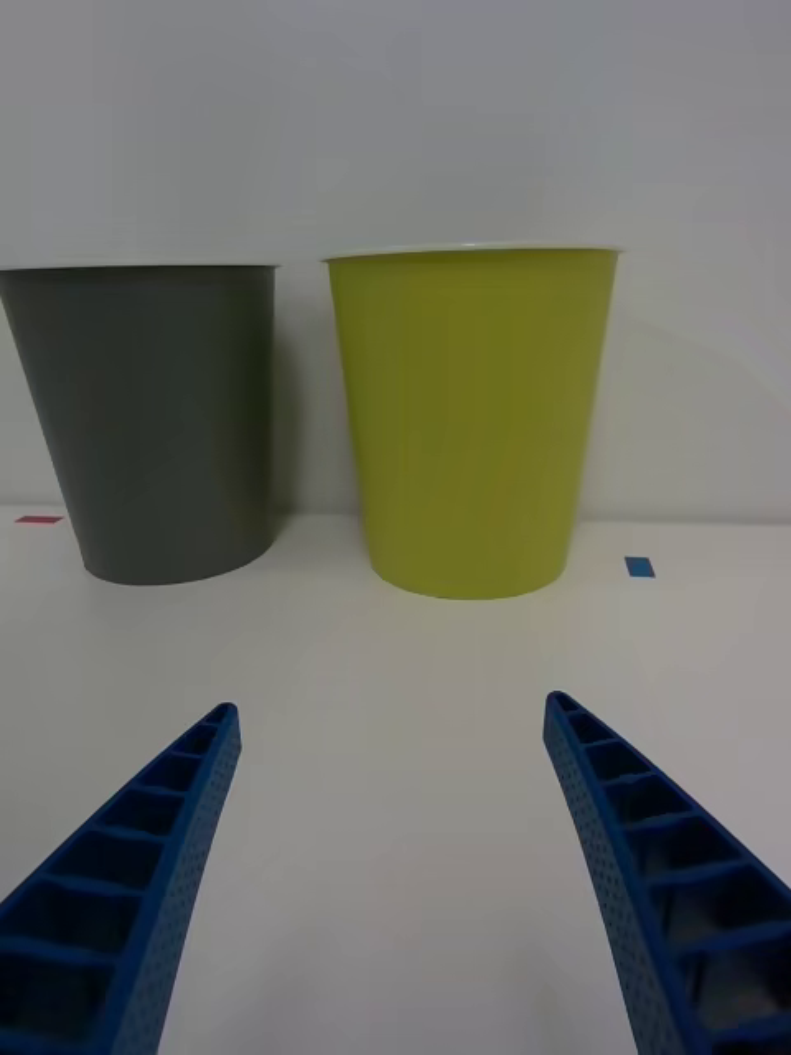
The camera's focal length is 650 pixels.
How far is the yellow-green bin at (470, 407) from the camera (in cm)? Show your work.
True span ~ 23.0 cm
Opposite edges: (472, 248), (472, 597)
Apparent span = 597 - 248 = 349 px
Distance = focal length * true span / apparent span = 650 * 23.0 / 349 = 42.8 cm
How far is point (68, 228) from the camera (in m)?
0.577
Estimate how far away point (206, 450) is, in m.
0.469
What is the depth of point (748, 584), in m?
0.476
